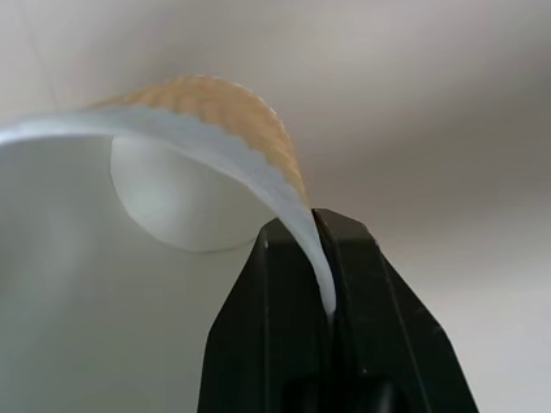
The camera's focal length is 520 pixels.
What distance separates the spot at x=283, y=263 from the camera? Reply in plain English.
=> Its depth is about 7.0 cm.
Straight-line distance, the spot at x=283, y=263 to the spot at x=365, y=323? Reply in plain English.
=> About 1.4 cm apart.
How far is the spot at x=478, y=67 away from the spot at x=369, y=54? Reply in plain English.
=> I'd say 4.6 cm.
